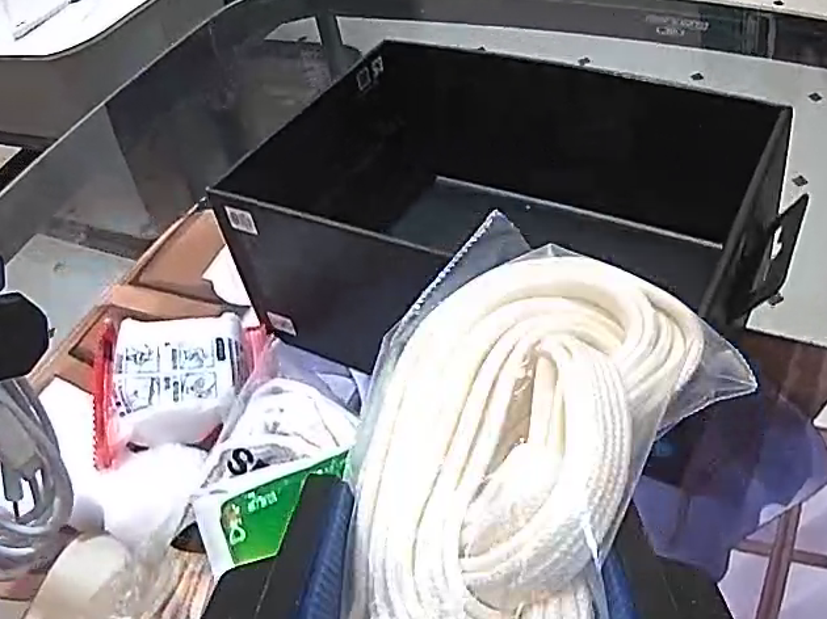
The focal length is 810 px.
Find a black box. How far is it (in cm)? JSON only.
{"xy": [479, 118], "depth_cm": 34.0}
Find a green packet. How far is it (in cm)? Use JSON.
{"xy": [254, 521], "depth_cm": 20.5}
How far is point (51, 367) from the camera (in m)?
0.325
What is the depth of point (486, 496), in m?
0.106
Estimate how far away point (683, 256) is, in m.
0.316
